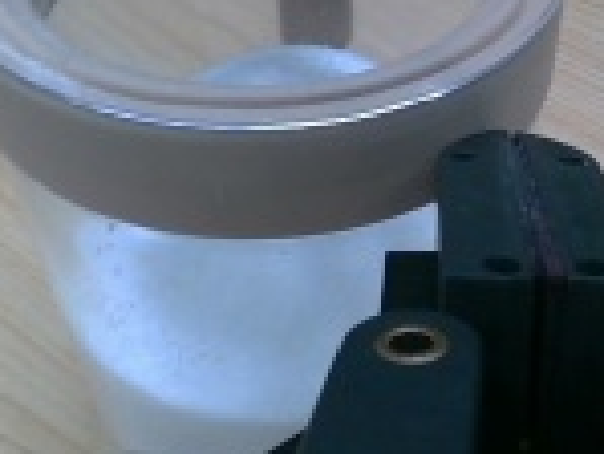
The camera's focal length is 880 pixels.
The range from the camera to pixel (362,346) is 7 centimetres.
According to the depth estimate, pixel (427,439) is 6 centimetres from the camera.
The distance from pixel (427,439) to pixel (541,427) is 2 centimetres.
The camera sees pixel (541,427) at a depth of 8 centimetres.
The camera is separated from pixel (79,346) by 18 centimetres.
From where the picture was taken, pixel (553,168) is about 10 centimetres away.
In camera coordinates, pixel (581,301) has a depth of 8 centimetres.
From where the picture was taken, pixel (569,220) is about 9 centimetres away.
